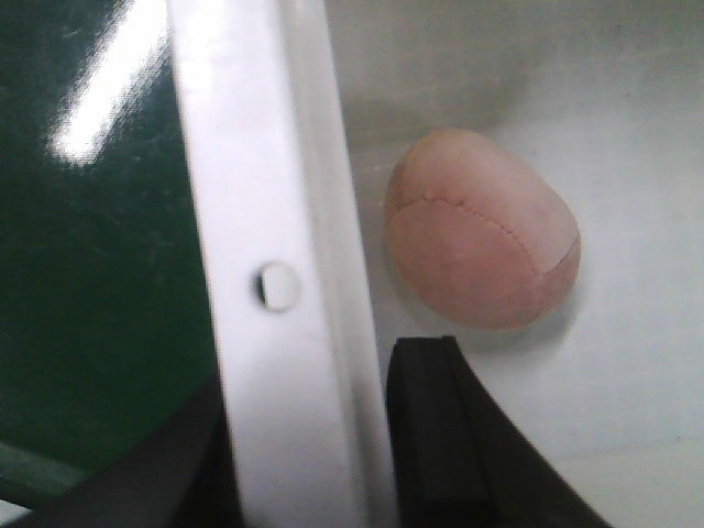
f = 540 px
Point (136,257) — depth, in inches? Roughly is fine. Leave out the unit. 12
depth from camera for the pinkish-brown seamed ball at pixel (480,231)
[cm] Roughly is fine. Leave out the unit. 21
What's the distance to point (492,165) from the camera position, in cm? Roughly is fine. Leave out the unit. 22
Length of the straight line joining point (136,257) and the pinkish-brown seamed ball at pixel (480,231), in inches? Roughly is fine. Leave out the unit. 7
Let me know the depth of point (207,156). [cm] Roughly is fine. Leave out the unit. 7
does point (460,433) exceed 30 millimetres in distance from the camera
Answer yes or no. yes
